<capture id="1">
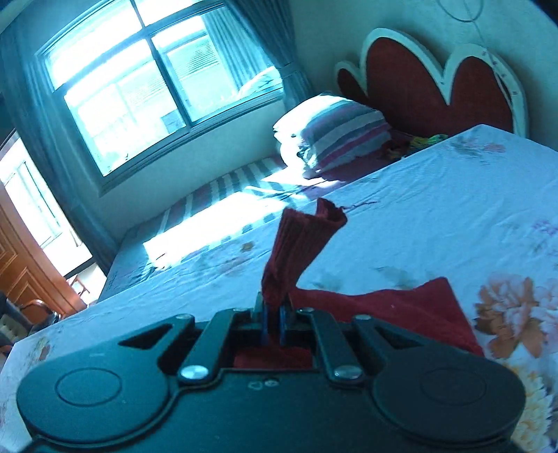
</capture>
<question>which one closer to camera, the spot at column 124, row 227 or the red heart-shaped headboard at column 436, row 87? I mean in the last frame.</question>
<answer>The red heart-shaped headboard at column 436, row 87</answer>
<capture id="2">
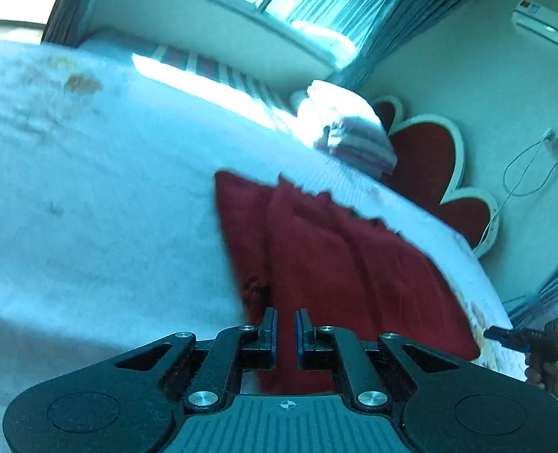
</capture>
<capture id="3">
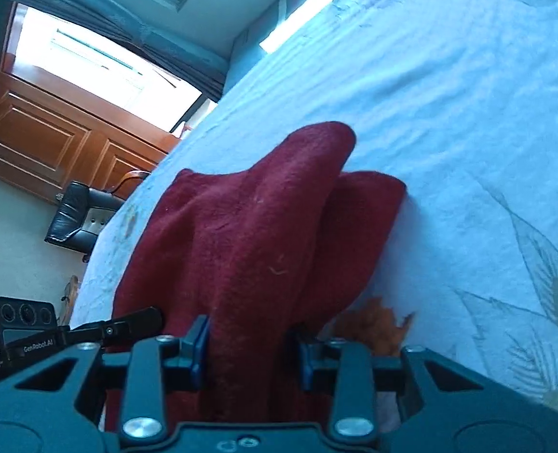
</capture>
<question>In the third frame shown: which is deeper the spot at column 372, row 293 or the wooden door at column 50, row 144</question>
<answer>The wooden door at column 50, row 144</answer>
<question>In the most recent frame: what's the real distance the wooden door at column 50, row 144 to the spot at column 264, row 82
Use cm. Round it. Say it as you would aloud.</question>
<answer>Two hundred thirty-six centimetres</answer>
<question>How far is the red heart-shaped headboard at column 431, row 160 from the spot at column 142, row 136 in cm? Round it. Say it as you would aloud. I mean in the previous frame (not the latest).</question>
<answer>One hundred seventy-four centimetres</answer>
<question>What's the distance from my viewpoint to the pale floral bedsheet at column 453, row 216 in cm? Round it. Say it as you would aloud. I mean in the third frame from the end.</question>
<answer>Thirty-three centimetres</answer>
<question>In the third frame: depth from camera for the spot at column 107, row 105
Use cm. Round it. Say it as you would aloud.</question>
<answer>Two hundred fifty-three centimetres</answer>
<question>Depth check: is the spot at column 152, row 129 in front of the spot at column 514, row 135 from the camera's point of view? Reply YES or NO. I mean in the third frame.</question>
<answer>NO</answer>
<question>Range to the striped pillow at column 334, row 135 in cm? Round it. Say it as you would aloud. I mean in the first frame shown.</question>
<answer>One hundred sixteen centimetres</answer>
